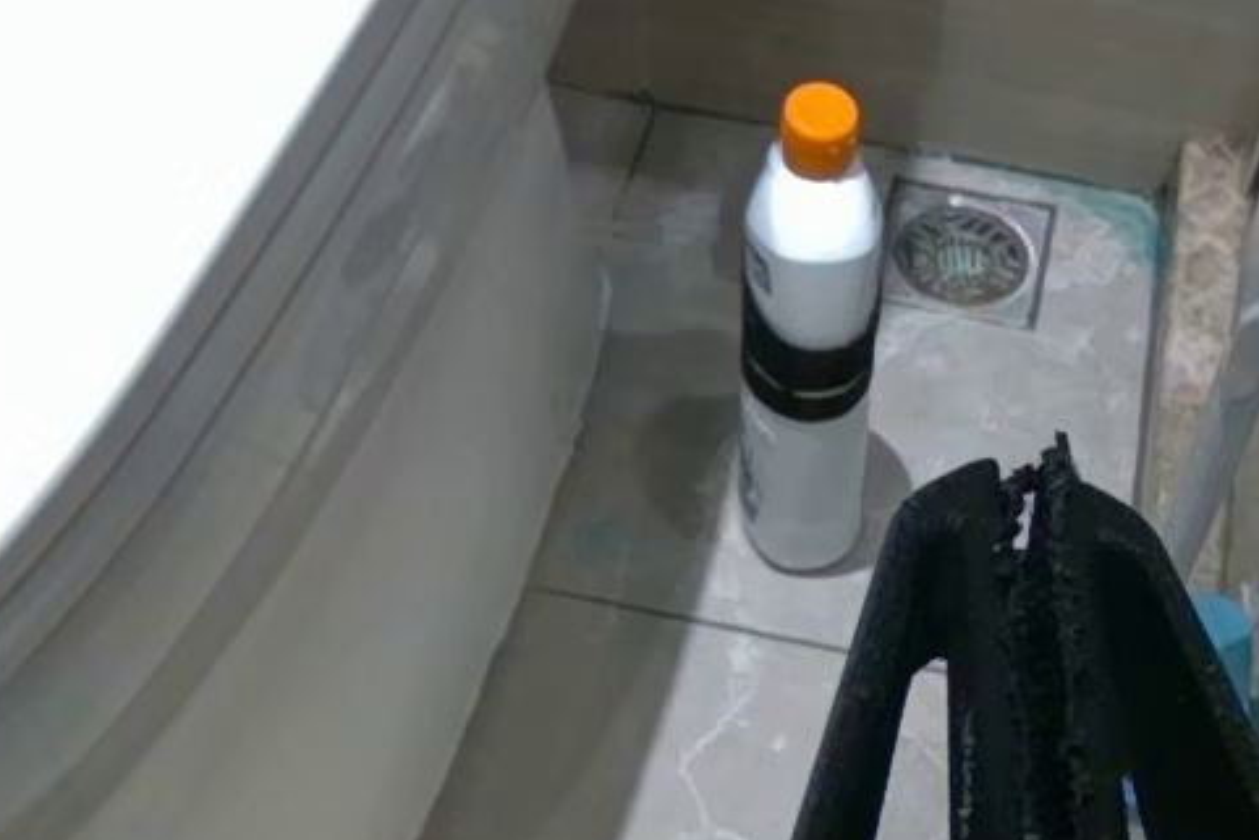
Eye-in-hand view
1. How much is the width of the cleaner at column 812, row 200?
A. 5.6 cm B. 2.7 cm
A
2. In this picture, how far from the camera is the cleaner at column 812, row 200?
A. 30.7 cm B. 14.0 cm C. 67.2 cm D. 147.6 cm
C
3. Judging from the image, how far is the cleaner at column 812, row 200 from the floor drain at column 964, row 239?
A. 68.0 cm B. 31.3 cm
B
